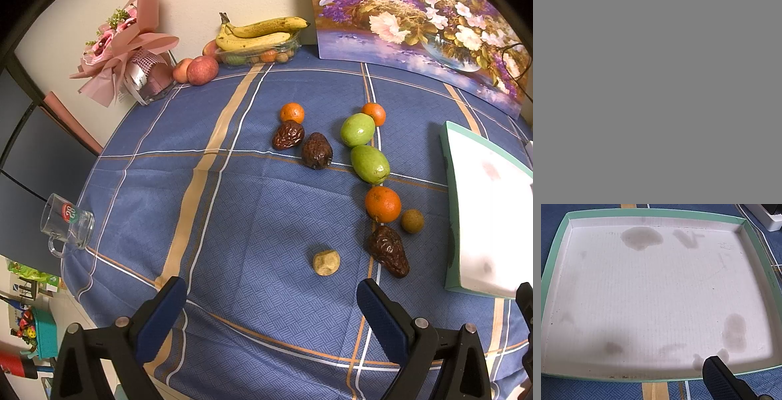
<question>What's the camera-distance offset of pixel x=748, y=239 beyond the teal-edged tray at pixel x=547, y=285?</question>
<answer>Roughly 9.0 centimetres.</answer>
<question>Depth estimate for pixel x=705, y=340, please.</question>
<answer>Close to 21.6 centimetres.</answer>
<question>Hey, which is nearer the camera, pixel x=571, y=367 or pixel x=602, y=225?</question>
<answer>Pixel x=571, y=367 sits closer.</answer>
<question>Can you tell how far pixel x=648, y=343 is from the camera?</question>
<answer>Close to 20.7 centimetres.</answer>
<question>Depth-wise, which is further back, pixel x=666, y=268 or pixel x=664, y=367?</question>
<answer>I think pixel x=666, y=268.</answer>
